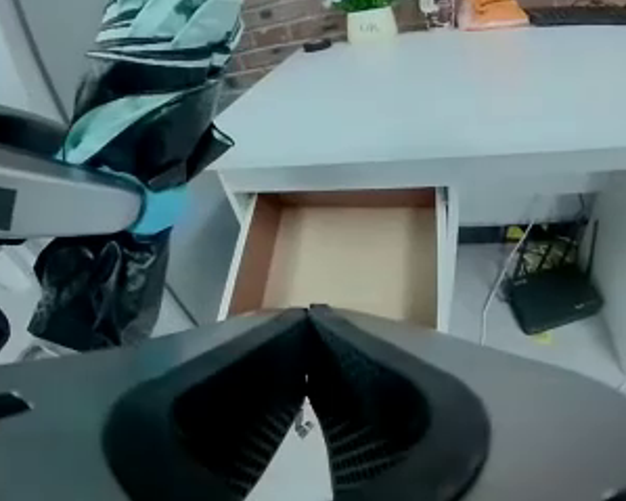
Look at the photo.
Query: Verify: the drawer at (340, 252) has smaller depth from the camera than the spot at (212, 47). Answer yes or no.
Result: no
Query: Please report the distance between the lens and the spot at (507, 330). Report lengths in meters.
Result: around 0.833 meters
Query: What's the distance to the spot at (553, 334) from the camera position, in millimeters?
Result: around 780 millimeters
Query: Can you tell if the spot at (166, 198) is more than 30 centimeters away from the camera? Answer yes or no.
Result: no
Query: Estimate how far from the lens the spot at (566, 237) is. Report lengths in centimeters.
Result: around 88.7 centimeters
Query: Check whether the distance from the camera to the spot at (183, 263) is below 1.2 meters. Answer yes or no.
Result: yes
